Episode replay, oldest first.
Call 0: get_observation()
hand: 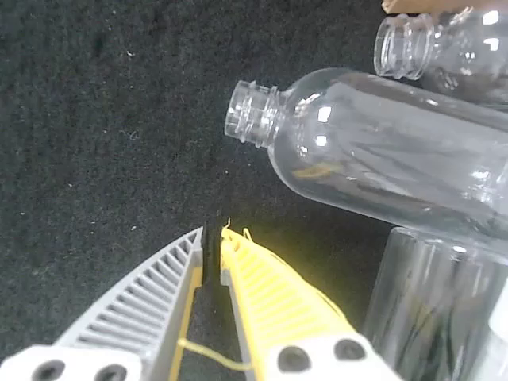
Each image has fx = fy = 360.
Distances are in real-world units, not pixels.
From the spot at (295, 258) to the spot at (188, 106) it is 0.073 metres.
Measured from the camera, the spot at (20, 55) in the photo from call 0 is 0.151 metres away.
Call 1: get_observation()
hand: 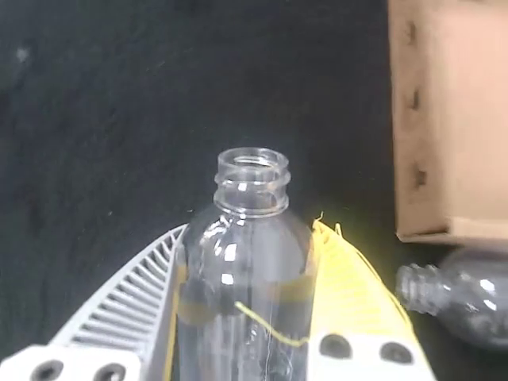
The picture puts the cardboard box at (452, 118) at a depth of 0.195 metres.
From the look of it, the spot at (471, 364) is 0.166 metres from the camera.
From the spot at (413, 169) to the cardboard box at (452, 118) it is 0.055 metres.
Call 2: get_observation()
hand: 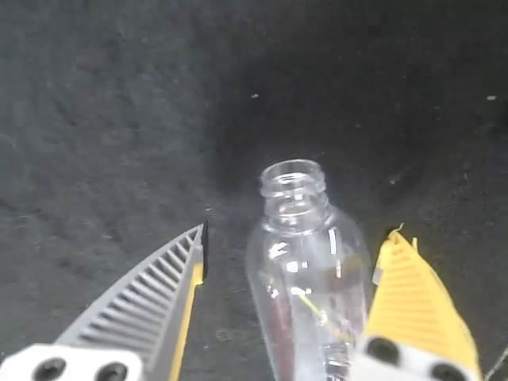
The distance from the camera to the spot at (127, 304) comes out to 0.093 metres.
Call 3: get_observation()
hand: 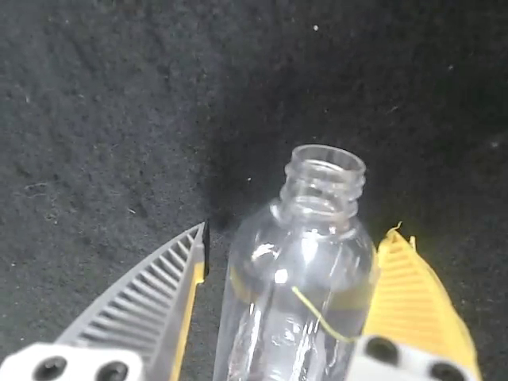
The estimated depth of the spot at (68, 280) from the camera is 0.160 metres.
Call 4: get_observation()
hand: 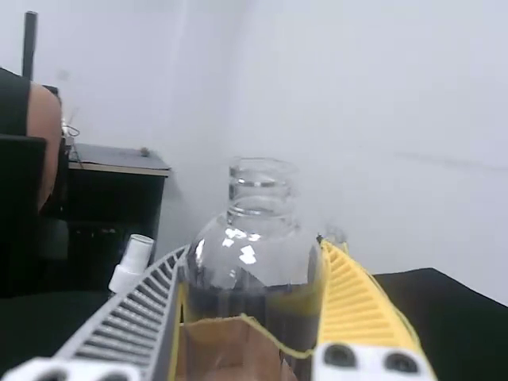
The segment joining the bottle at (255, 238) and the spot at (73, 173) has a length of 1.909 metres.
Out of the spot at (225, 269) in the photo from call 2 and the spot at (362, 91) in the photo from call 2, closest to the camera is the spot at (362, 91) in the photo from call 2.
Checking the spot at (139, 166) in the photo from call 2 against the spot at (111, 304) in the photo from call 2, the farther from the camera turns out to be the spot at (139, 166) in the photo from call 2.
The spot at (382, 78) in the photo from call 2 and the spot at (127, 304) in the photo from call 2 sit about 0.107 metres from each other.
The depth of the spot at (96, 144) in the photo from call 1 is 0.208 metres.
